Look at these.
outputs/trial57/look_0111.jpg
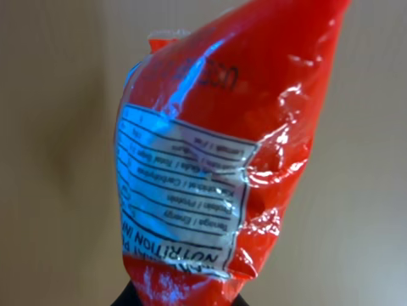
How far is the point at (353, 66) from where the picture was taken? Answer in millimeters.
182 millimeters.
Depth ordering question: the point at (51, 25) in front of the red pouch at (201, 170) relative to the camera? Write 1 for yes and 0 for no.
0
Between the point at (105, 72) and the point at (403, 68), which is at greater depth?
The point at (403, 68).
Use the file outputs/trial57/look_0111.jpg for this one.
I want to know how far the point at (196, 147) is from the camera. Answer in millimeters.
64 millimeters.
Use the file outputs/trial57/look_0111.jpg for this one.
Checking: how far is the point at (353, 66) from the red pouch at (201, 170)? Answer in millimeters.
162 millimeters.
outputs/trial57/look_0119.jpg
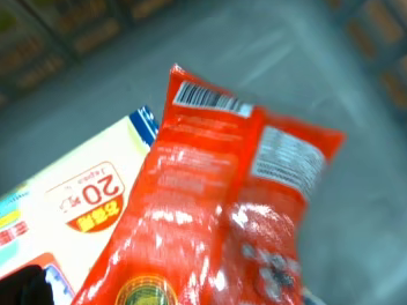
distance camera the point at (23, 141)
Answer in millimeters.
234 millimeters.
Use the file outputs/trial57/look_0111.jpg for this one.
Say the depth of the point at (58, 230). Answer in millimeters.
195 millimeters.
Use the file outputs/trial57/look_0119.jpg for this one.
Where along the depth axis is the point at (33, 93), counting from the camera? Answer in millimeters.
224 millimeters.
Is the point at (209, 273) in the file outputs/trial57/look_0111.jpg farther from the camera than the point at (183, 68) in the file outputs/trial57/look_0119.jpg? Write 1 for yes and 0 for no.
0
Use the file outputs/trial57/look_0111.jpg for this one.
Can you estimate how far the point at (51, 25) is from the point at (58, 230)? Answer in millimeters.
139 millimeters.
